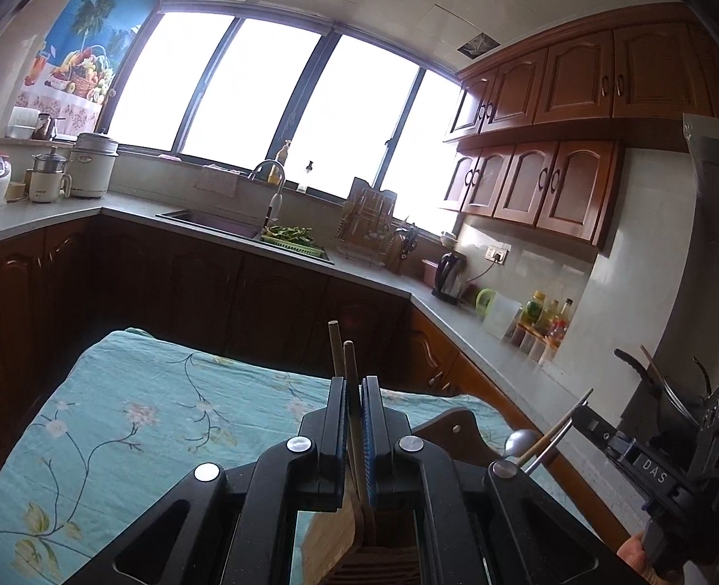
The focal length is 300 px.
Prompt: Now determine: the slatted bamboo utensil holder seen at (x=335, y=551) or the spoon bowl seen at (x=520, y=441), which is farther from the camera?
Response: spoon bowl

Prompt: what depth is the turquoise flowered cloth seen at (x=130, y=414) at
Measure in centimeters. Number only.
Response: 25

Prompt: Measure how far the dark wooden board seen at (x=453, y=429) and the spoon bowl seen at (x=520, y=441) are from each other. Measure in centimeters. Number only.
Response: 9

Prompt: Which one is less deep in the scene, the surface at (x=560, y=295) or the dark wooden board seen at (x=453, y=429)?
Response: dark wooden board seen at (x=453, y=429)

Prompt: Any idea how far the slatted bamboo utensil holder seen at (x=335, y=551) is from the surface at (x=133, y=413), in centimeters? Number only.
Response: 28

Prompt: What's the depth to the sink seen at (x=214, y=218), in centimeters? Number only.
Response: 144

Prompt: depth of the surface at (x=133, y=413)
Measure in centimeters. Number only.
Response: 26

